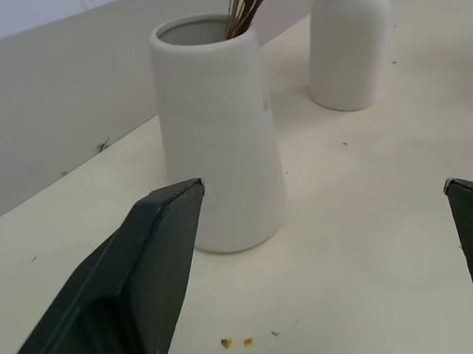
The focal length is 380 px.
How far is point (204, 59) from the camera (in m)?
0.177
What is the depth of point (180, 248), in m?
0.083
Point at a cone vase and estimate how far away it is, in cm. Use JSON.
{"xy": [222, 132], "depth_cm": 19.9}
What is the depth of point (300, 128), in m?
0.365
